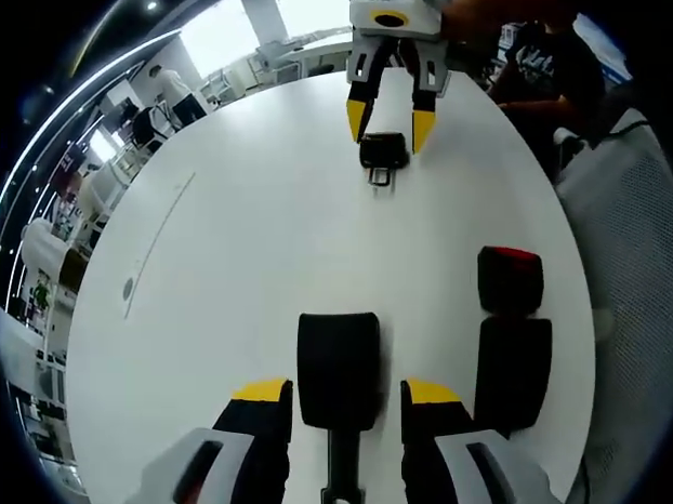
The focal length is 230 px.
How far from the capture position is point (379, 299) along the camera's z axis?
0.160 meters

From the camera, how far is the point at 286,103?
39.6 centimetres

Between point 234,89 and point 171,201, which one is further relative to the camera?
point 234,89

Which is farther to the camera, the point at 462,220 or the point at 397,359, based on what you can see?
the point at 462,220

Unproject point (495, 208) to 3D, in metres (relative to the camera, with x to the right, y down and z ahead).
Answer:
(0.147, -0.044, 0.175)

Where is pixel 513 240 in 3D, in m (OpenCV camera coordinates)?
(0.153, -0.013, 0.156)

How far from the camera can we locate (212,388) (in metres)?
0.148

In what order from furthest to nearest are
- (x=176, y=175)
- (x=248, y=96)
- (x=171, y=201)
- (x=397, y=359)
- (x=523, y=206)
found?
(x=248, y=96), (x=176, y=175), (x=171, y=201), (x=523, y=206), (x=397, y=359)

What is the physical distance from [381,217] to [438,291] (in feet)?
0.261

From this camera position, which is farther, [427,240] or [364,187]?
[364,187]

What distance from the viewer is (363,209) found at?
0.668 feet

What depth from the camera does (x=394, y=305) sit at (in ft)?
0.508

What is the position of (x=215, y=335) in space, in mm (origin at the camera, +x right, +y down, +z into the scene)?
(-107, 72, 173)

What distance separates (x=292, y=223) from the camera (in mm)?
214

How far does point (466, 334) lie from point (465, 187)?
5.52 inches

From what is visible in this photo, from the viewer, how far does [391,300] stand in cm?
15.7

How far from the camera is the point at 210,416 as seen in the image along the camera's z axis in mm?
135

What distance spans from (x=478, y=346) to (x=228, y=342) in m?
0.194

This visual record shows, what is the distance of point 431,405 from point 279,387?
0.213ft

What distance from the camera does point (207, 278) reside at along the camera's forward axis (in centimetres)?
20.7

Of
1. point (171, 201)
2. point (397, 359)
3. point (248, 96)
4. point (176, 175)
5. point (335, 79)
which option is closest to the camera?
point (397, 359)

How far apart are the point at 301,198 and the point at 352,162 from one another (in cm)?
7.0

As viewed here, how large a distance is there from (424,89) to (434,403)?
0.785ft
